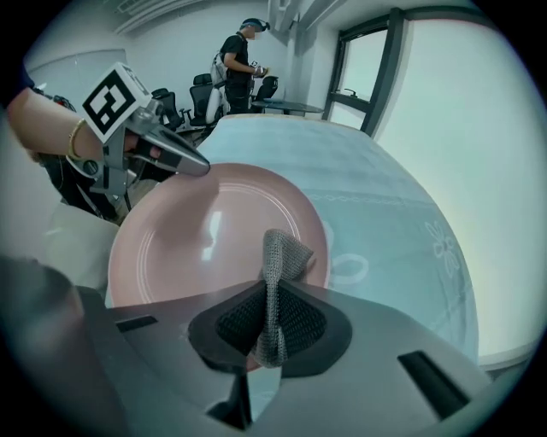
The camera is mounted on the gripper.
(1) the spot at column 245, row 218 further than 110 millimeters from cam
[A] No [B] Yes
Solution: B
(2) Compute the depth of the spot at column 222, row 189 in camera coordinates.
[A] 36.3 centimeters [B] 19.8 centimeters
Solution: B
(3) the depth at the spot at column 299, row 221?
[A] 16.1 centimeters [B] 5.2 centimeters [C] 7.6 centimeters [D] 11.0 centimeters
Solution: A
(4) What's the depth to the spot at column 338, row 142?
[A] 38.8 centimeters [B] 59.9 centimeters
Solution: A
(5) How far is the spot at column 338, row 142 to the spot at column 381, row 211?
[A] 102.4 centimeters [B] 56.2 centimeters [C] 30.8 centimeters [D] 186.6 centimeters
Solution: C
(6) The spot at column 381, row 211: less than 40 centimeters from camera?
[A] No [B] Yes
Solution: B
